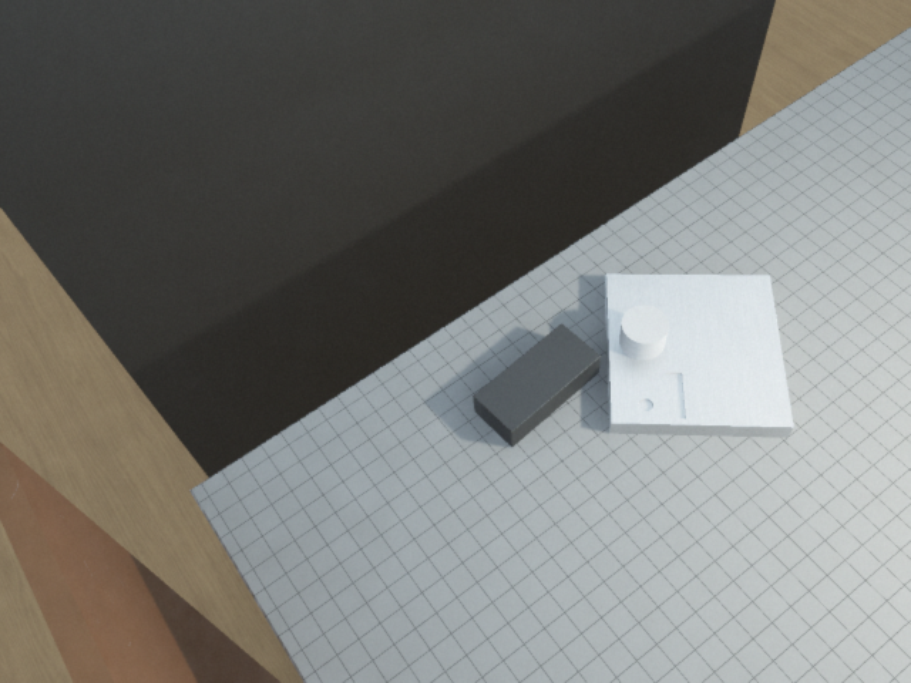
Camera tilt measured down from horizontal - 57°
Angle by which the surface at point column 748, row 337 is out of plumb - 90°
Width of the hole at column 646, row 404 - 1.3 centimetres
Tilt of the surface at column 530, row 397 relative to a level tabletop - 0°
